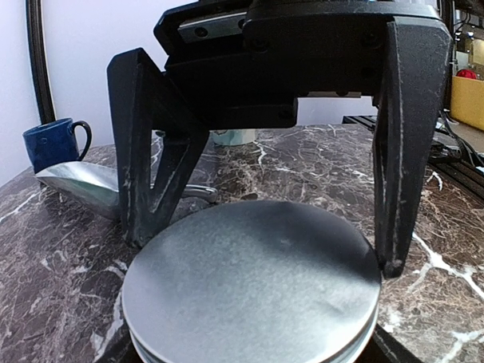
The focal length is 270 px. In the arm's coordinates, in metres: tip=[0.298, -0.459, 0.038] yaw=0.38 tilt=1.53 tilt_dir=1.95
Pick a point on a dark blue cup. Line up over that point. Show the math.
Dark blue cup: at (50, 143)
Where the gripper would land: (255, 337)
Error right in the image: about -0.300 m
Error up in the image: about 0.271 m
Image right, in the arm's axes = (cos(yaw), sin(yaw)) = (cos(0.38), sin(0.38)) = (0.929, 0.371)
Image up, in the arm's axes = (-sin(yaw), cos(yaw)) = (-0.371, 0.929)
Move = error right * image right + error up * image up = -0.300 * (0.929, 0.371) + 0.271 * (-0.371, 0.929) = (-0.379, 0.140) m
Target = tip + move = (0.298, -0.459) + (-0.379, 0.140) = (-0.081, -0.319) m
Length of the move = sqrt((-0.379)^2 + 0.140^2) = 0.404 m
Lined up to begin with (within 0.02 m)? 0.404 >= 0.02, so no
